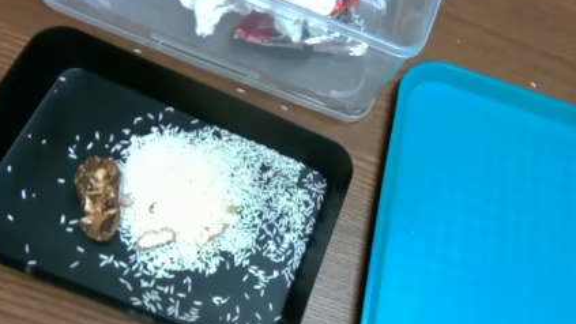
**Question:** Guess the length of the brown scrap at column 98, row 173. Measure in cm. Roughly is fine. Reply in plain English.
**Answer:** I make the brown scrap at column 98, row 173 about 6 centimeters.

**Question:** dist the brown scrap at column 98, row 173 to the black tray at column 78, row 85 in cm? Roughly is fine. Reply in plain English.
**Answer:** 10 centimeters

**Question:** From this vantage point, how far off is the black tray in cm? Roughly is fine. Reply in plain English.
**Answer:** The camera is 37 centimeters from the black tray.

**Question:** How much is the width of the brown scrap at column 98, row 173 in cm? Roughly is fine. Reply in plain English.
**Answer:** Around 3 centimeters, I'd say.

